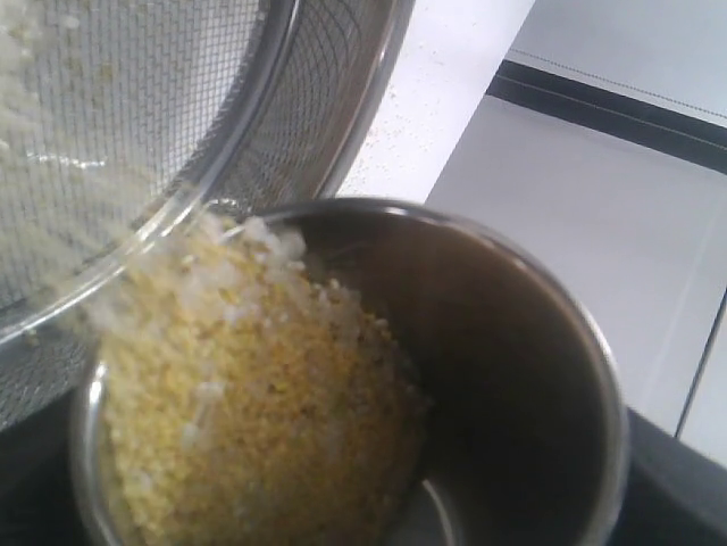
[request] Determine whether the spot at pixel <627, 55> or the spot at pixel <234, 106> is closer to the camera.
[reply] spot at pixel <234, 106>
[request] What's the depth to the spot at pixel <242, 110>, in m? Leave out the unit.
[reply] 0.218
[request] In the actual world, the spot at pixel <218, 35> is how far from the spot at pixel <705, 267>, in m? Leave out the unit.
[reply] 0.917
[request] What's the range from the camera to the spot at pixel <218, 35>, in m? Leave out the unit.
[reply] 0.198
